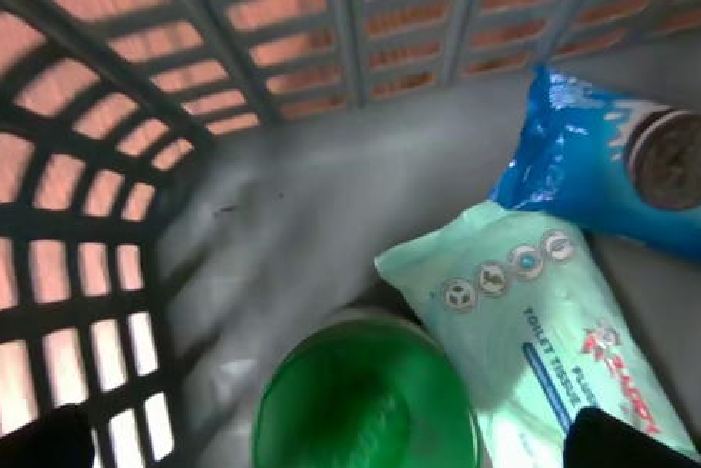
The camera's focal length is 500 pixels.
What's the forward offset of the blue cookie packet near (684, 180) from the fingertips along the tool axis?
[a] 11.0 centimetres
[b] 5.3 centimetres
[a] 11.0 centimetres
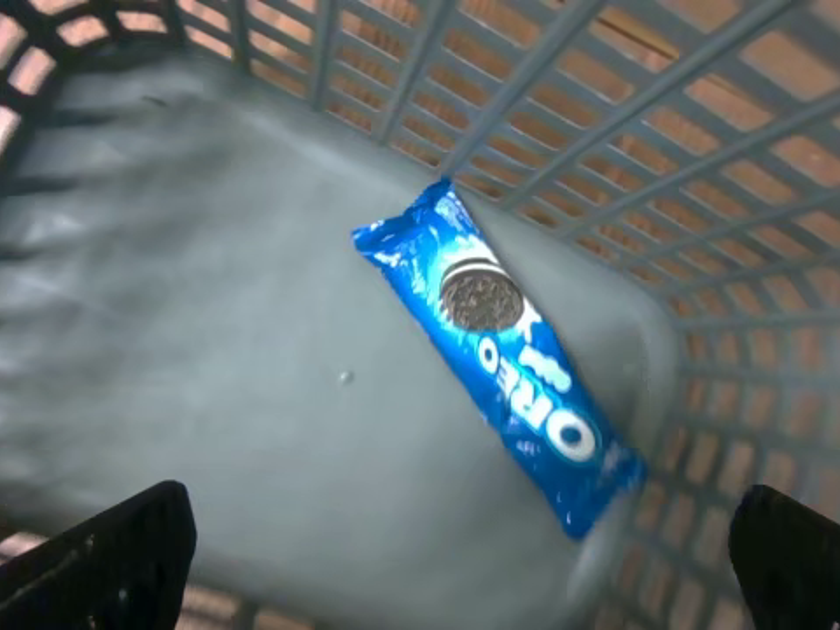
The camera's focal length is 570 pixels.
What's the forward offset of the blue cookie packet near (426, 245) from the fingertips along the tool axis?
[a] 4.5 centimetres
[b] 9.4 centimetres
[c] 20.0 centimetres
[c] 20.0 centimetres
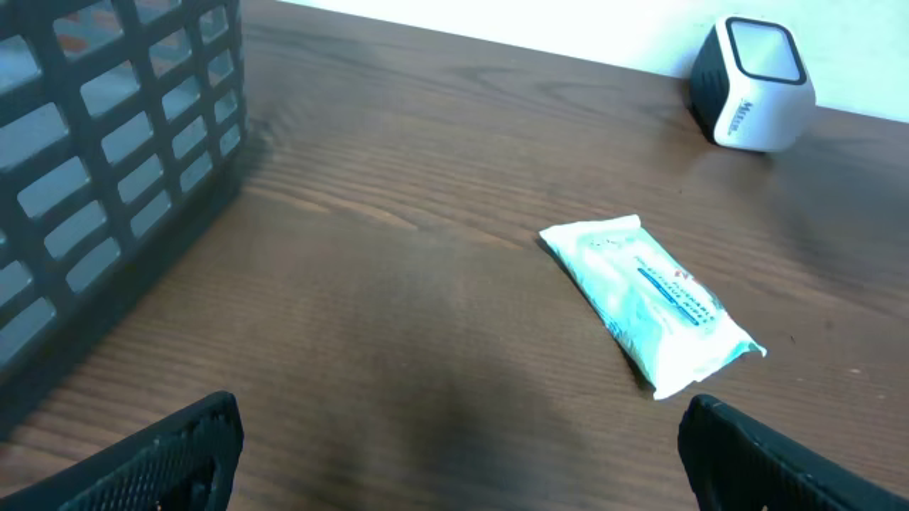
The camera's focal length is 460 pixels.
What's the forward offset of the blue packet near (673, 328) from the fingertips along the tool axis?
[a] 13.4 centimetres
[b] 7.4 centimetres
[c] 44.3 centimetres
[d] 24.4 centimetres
[a] 13.4 centimetres
